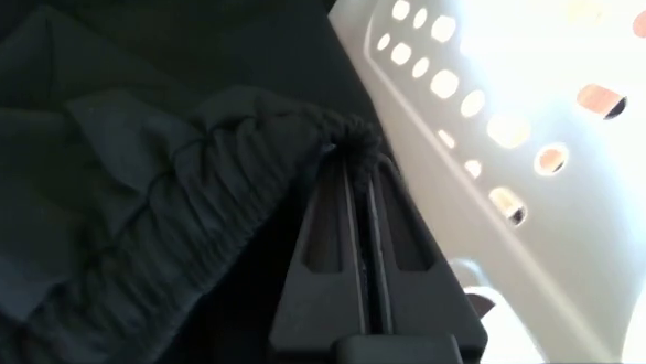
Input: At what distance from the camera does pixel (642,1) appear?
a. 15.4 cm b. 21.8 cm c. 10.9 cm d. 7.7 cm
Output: a
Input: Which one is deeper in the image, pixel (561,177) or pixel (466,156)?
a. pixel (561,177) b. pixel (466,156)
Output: b
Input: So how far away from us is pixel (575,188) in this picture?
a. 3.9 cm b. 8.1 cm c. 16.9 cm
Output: c
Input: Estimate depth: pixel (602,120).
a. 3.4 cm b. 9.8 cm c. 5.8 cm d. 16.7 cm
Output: d
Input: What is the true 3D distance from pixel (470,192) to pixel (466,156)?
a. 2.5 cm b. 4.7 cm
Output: a
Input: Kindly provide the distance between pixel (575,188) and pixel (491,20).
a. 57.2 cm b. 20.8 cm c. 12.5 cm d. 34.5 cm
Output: c
